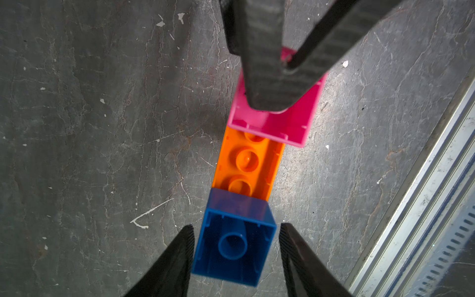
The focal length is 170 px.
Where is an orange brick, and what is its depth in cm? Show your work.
Position in the image: (249, 154)
Edges: (219, 156), (276, 173)
Apparent size = √((276 - 219)² + (173 - 156)²) = 59 px
Physical size ≈ 3.2 cm
Distance = focal length · physical size / apparent size = 170 · 3.2 / 59 = 9.2 cm
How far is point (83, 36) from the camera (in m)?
0.190
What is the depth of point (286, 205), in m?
0.233
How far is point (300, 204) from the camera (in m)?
0.234
